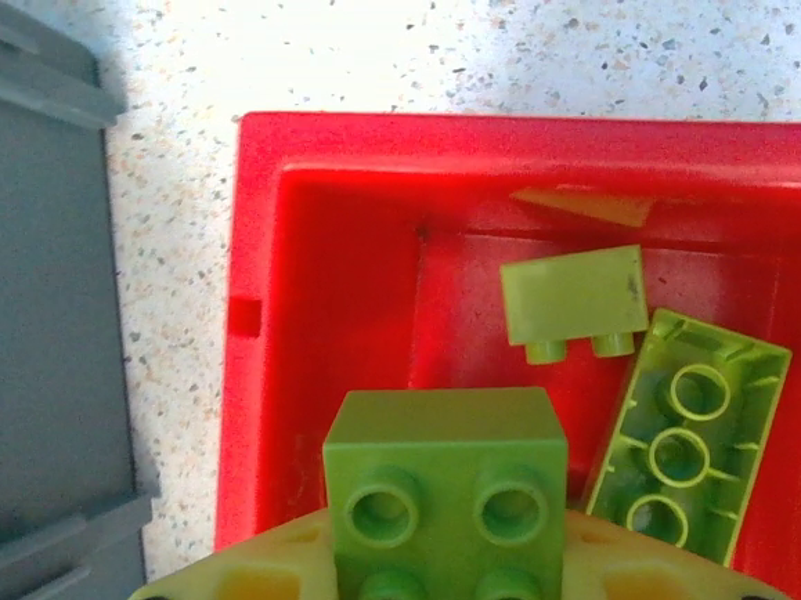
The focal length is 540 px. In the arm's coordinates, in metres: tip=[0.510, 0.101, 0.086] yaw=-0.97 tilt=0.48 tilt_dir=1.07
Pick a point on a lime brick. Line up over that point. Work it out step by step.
Lime brick: pixel (446, 541)
Where the gripper would land: (452, 538)
Gap right in the image ≈ 0.003 m
Gap up in the image ≈ 0.009 m
Image right, in the arm's axes = (cos(yaw), sin(yaw)) = (cos(-0.97), sin(-0.97)) = (0.565, -0.825)
Image up, in the arm's axes = (-sin(yaw), cos(yaw)) = (0.825, 0.565)
Move = gap right × image right + gap up × image up = 0.003 × (0.565, -0.825) + 0.009 × (0.825, 0.565) = (0.009, 0.003) m
Goal = tip + move = (0.510, 0.101) + (0.009, 0.003) = (0.519, 0.104) m
Length of the move = √(0.009² + 0.003²) = 0.009 m
Lined up before the move (within 0.02 m)? 0.009 < 0.02, so yes
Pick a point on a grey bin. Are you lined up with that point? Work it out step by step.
Grey bin: pixel (56, 277)
Where the gripper would land: (452, 538)
Gap right in the image ≈ -0.137 m
Gap up in the image ≈ 0.051 m
Image right, in the arm's axes = (cos(yaw), sin(yaw)) = (cos(-0.97), sin(-0.97)) = (0.565, -0.825)
Image up, in the arm's axes = (-sin(yaw), cos(yaw)) = (0.825, 0.565)
Move = gap right × image right + gap up × image up = -0.137 × (0.565, -0.825) + 0.051 × (0.825, 0.565) = (-0.035, 0.142) m
Goal = tip + move = (0.510, 0.101) + (-0.035, 0.142) = (0.475, 0.243) m
Length of the move = √((-0.035)² + 0.142²) = 0.146 m
Lined up (within 0.02 m)? 0.146 ≥ 0.02, so no
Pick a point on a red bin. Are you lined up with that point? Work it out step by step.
Red bin: pixel (320, 306)
Where the gripper would land: (452, 538)
Gap right in the image ≈ -0.028 m
Gap up in the image ≈ 0.040 m
Image right, in the arm's axes = (cos(yaw), sin(yaw)) = (cos(-0.97), sin(-0.97)) = (0.565, -0.825)
Image up, in the arm's axes = (-sin(yaw), cos(yaw)) = (0.825, 0.565)
Move = gap right × image right + gap up × image up = -0.028 × (0.565, -0.825) + 0.040 × (0.825, 0.565) = (0.017, 0.046) m
Goal = tip + move = (0.510, 0.101) + (0.017, 0.046) = (0.527, 0.147) m
Length of the move = √(0.017² + 0.046²) = 0.049 m
Lined up (within 0.02 m)? 0.049 ≥ 0.02, so no
